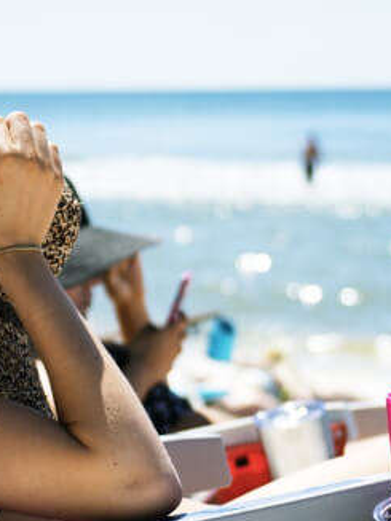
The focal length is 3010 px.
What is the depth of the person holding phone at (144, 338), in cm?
378.1
